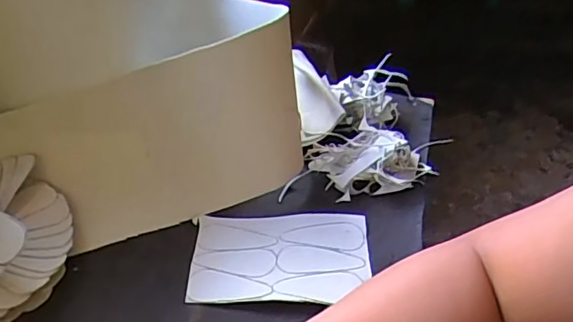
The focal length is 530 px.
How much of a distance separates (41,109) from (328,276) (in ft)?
0.948

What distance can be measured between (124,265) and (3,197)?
116 mm

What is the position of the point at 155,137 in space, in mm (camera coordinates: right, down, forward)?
(-118, -21, 481)

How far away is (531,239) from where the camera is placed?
0.353 meters

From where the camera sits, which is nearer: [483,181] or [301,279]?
[301,279]

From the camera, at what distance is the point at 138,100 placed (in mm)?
458

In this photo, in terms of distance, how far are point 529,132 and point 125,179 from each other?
3.665ft

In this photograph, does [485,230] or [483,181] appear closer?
[485,230]

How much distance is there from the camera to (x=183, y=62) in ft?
1.478

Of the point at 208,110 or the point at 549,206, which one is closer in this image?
the point at 549,206

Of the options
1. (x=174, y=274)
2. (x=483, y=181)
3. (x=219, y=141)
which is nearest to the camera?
(x=174, y=274)

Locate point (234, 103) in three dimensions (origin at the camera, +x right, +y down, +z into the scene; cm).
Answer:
(-4.6, -5.1, 47.0)

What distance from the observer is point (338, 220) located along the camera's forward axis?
0.479 metres

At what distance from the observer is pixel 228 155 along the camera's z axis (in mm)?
519

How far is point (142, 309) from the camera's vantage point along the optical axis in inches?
16.71

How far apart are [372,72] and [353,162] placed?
144 mm

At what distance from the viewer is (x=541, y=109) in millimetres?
1417

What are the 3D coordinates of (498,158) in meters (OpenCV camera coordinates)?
(0.490, -0.006, 1.229)

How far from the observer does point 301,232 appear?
470mm

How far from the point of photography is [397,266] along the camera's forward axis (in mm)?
387

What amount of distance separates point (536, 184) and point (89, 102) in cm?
101.3

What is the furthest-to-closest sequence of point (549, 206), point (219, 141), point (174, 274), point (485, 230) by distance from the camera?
point (219, 141) → point (174, 274) → point (485, 230) → point (549, 206)
